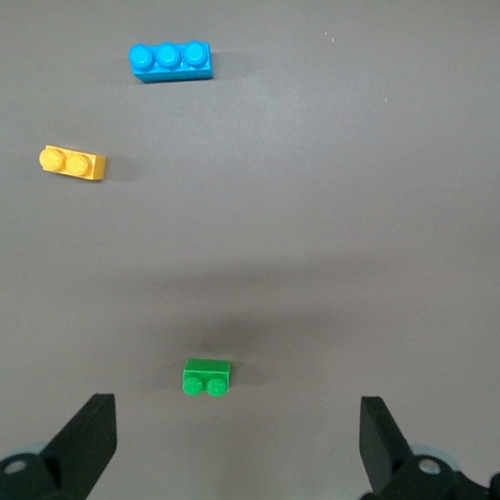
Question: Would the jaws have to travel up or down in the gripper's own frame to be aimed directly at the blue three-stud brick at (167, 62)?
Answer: up

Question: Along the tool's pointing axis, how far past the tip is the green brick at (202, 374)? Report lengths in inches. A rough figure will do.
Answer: 15

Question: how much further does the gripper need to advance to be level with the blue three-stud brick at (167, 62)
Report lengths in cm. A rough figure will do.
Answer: 34

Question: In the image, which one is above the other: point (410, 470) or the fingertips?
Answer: the fingertips

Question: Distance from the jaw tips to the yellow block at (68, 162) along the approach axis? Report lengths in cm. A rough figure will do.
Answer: 35

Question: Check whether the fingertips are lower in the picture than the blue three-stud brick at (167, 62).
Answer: yes

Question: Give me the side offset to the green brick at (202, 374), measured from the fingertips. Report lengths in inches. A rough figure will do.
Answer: left: 3

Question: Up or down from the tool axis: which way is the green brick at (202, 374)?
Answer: down

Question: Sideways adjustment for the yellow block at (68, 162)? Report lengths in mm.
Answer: left: 232

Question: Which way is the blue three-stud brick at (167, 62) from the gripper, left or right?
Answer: left

